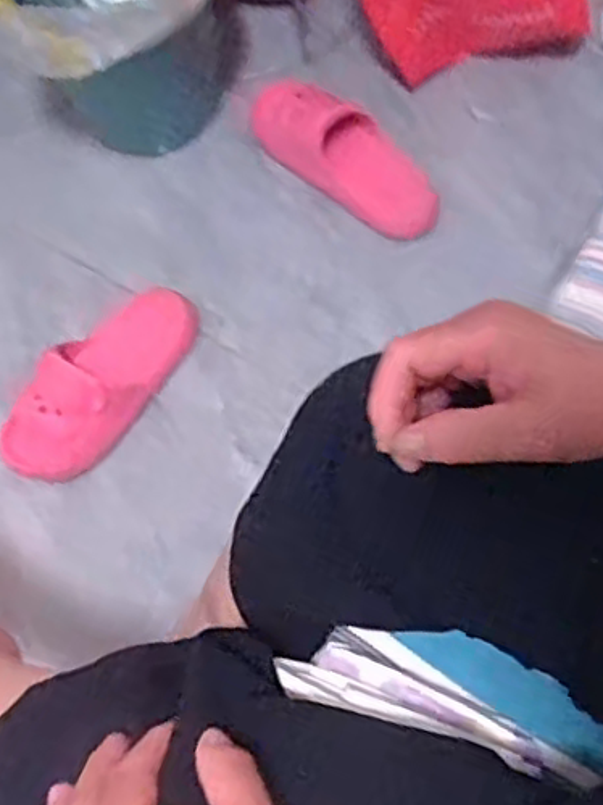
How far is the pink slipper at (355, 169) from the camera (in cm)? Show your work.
Edge pixels: (259, 93), (436, 219)
Physical span parallel to the image plane ≈ 25.9 cm
Apparent span = sqrt((436 - 259)^2 + (219 - 93)^2) = 217 px
Focal length ≈ 910 px
Depth = focal length * physical span / apparent span = 910 * 25.9 / 217 = 108.6 cm
